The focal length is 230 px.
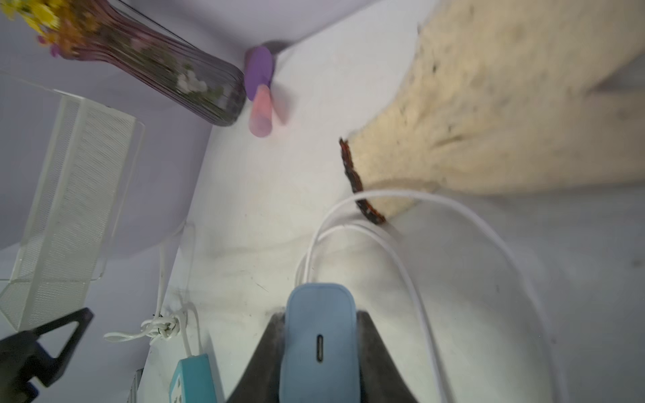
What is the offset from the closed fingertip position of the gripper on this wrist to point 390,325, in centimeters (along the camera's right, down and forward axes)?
(4.2, 1.9, 3.7)

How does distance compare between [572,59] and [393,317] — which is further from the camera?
[393,317]

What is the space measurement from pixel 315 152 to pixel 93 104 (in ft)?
1.11

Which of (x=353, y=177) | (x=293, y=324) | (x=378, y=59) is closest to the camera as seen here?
(x=293, y=324)

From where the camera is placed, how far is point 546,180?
9.6cm

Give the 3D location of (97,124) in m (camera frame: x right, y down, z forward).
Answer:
(-0.321, -0.100, 0.328)

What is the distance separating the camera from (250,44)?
15.10 inches

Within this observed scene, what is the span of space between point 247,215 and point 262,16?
254 millimetres

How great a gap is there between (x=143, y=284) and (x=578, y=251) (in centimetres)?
68.8

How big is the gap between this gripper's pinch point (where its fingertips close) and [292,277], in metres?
0.11

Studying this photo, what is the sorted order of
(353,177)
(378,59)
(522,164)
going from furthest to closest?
(378,59)
(353,177)
(522,164)

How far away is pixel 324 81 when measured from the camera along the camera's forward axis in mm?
232

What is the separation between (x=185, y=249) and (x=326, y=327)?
0.50 meters

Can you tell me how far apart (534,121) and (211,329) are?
373mm

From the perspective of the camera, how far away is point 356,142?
16.8cm

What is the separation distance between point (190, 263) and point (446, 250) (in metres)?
0.46

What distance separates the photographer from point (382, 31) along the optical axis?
7.32 inches

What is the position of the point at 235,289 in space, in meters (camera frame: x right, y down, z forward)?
(-0.102, 0.106, 0.280)

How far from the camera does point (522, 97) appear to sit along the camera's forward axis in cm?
9.9

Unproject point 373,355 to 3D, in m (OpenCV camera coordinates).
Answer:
(0.017, 0.045, 0.070)

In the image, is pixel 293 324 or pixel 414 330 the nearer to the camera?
pixel 293 324

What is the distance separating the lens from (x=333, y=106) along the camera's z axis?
212mm

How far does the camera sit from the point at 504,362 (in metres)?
0.10

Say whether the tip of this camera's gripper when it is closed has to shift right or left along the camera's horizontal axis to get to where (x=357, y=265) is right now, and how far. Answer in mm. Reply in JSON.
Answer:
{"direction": "right", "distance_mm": 27}

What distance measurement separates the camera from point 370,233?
0.15 metres

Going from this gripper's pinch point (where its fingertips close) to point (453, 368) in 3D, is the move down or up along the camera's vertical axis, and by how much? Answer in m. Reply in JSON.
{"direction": "down", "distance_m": 0.025}

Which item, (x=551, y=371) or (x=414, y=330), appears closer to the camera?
(x=551, y=371)
